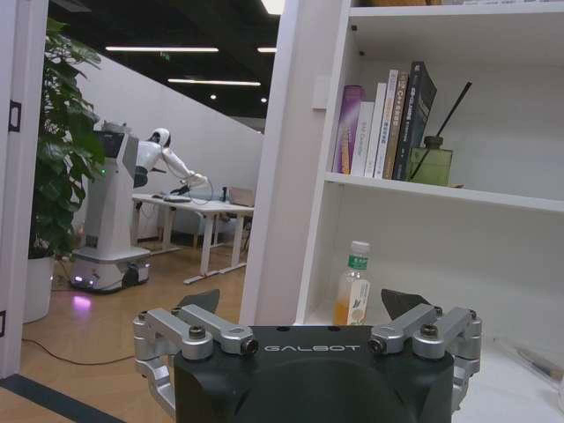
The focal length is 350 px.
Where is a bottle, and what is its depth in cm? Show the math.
Position in the image: (353, 293)
Opposite edges: (339, 281), (369, 286)
Apparent size = sqrt((369 - 339)**2 + (286 - 281)**2) = 30 px
Real size ~ 6.5 cm
Distance from the camera = focal length * real size / apparent size = 350 * 6.5 / 30 = 75.8 cm
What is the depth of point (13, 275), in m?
1.513
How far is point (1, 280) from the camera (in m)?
1.493
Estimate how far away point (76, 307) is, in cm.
236.9
